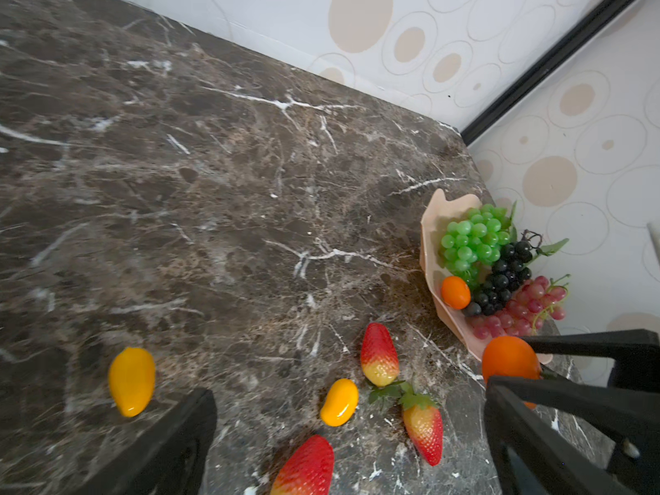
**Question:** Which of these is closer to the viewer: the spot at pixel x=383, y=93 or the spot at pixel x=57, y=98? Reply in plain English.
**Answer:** It's the spot at pixel x=57, y=98.

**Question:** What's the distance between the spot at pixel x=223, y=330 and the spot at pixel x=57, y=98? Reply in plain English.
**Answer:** 9.4 inches or so.

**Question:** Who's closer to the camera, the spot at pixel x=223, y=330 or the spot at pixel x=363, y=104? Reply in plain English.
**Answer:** The spot at pixel x=223, y=330 is nearer the lens.

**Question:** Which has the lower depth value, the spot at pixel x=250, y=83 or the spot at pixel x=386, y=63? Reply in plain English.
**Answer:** The spot at pixel x=250, y=83 is closest.

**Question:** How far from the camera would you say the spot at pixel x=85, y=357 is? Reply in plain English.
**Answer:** 7.8 inches from the camera.

